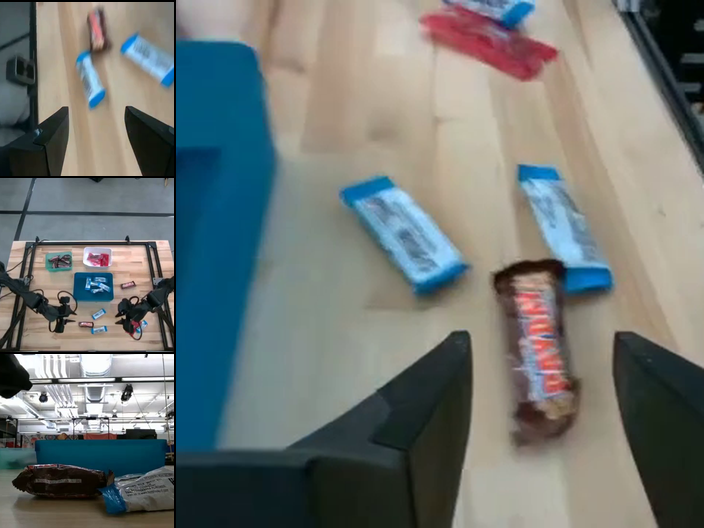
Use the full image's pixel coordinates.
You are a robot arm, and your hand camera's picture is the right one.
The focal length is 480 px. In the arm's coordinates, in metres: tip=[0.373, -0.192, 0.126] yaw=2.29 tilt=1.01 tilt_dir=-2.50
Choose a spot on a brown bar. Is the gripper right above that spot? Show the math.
Brown bar: pixel (537, 349)
Where the gripper would land: (489, 485)
Error right in the picture ≈ 0.018 m
Error up in the picture ≈ 0.052 m
Picture right, in the arm's axes = (cos(yaw), sin(yaw)) = (cos(2.29), sin(2.29)) = (-0.659, 0.752)
Picture up, in the arm's axes = (-sin(yaw), cos(yaw)) = (-0.752, -0.659)
Move = error right × picture right + error up × picture up = 0.018 × (-0.659, 0.752) + 0.052 × (-0.752, -0.659) = (-0.051, -0.021) m
Target = tip + move = (0.373, -0.192) + (-0.051, -0.021) = (0.322, -0.213) m
Length of the move = √((-0.051)² + (-0.021)²) = 0.055 m
Lined up (within 0.02 m)? 0.055 ≥ 0.02, so no
